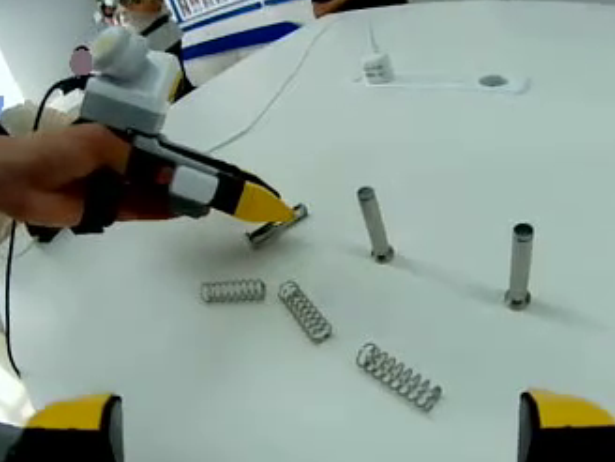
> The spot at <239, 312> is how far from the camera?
About 0.282 m from the camera.
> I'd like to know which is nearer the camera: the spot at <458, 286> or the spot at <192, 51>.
The spot at <458, 286> is closer to the camera.
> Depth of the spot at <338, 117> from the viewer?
Its depth is about 0.483 m.
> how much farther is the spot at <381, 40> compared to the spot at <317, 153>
by 0.290 m
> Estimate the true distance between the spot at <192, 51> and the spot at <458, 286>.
roughly 3.913 m
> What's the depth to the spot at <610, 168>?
Close to 0.260 m.
